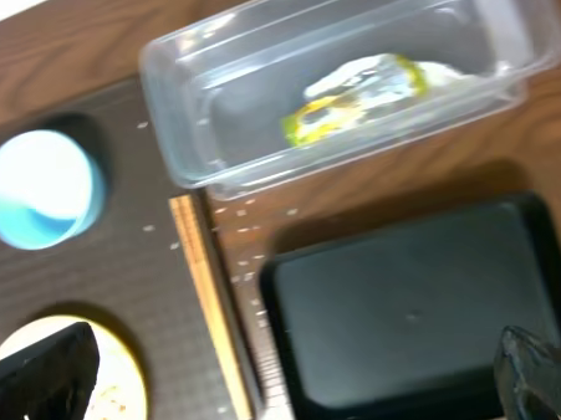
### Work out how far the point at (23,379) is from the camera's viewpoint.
7.2 centimetres.

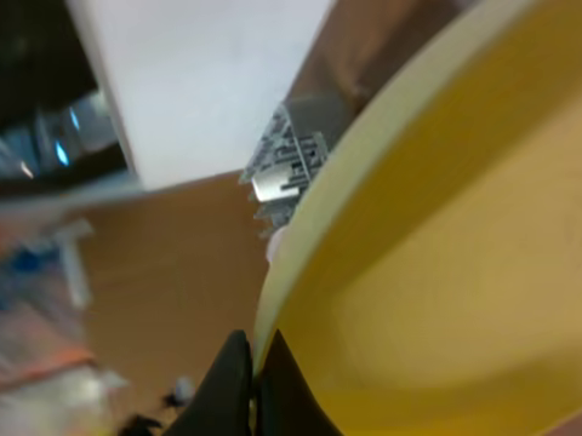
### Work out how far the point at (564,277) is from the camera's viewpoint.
15.2 centimetres.

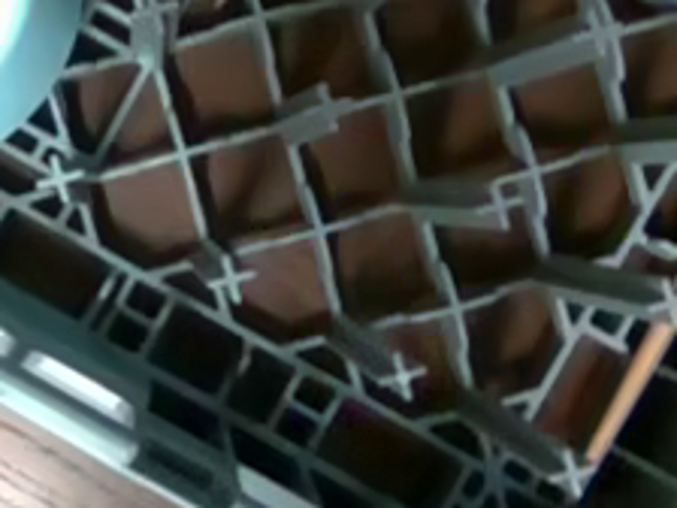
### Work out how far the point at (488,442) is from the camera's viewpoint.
37.2 centimetres.

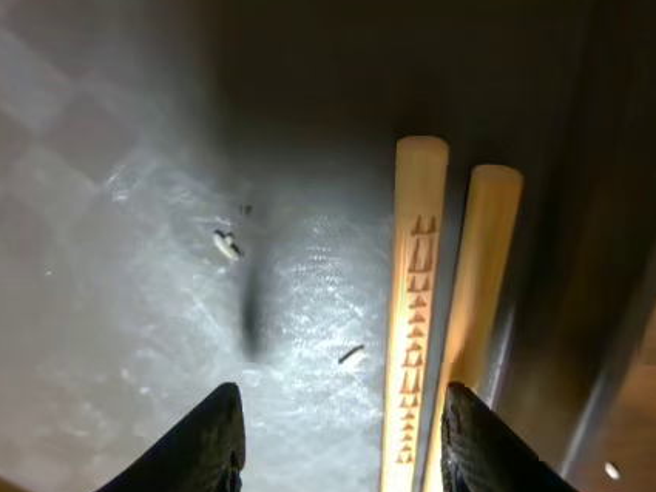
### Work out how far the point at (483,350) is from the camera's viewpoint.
9.3 centimetres.

